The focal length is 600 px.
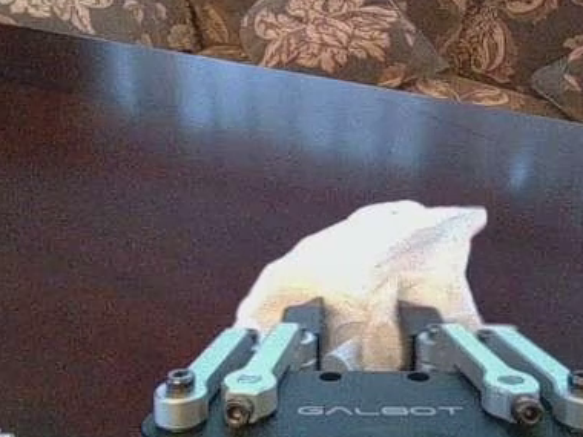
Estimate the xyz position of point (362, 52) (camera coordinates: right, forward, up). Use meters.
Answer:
(0.139, 1.145, 0.324)

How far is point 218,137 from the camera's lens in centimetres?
34.5

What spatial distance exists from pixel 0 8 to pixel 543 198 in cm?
108.3

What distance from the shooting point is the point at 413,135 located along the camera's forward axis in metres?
0.35

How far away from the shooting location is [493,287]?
0.25 m

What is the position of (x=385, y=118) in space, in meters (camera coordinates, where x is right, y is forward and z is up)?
(0.058, 0.363, 0.062)

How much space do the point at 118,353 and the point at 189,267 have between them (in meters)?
0.05

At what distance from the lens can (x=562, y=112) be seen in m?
1.10

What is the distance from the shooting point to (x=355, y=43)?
1.15 m

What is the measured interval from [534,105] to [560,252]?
97.5 centimetres

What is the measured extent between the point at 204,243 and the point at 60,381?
0.09 metres

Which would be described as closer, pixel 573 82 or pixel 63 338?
pixel 63 338

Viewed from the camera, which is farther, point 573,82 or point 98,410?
point 573,82

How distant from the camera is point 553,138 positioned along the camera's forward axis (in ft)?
1.13

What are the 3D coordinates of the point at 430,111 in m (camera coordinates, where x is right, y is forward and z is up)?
(0.088, 0.370, 0.068)

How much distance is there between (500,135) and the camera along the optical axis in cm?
34.9

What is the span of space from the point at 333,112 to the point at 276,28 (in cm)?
91.4

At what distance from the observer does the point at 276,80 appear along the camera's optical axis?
401 millimetres

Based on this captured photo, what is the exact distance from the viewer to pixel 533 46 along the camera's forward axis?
117.7cm

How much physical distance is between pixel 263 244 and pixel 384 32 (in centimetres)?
98.3
